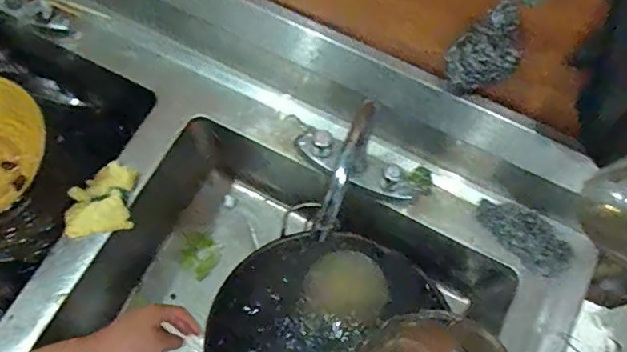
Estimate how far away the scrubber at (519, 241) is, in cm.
65.1
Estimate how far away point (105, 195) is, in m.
0.66
